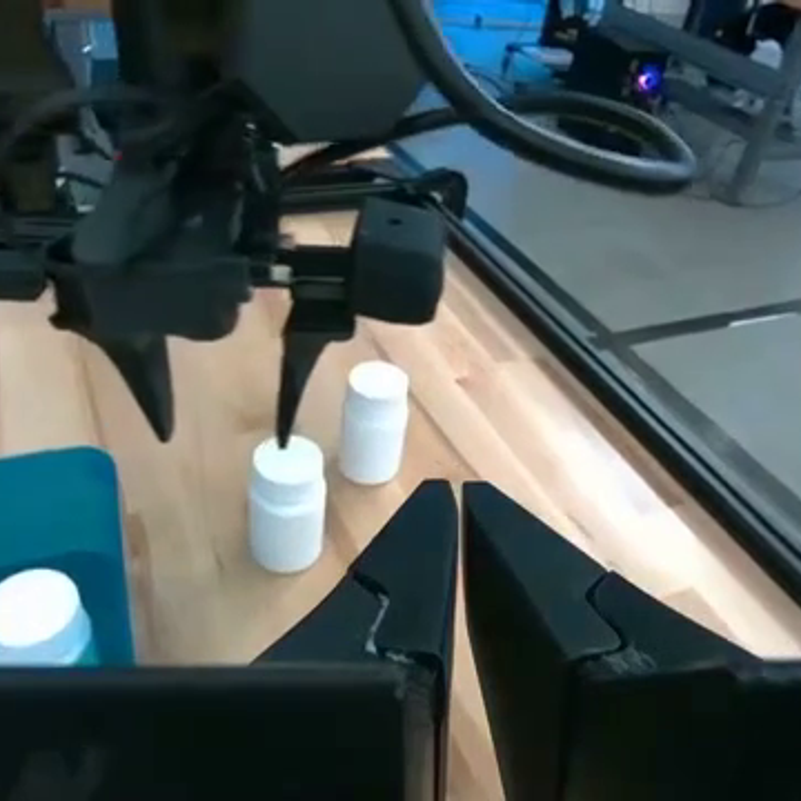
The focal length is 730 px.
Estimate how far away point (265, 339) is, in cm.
56.2
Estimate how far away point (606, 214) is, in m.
2.961
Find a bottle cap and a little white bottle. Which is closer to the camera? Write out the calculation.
Bottle cap: pixel (34, 619), depth ~ 27.6 cm
Little white bottle: pixel (374, 401), depth ~ 41.7 cm
Depths: 27.6 < 41.7
Closer: bottle cap
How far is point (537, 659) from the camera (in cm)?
6.8
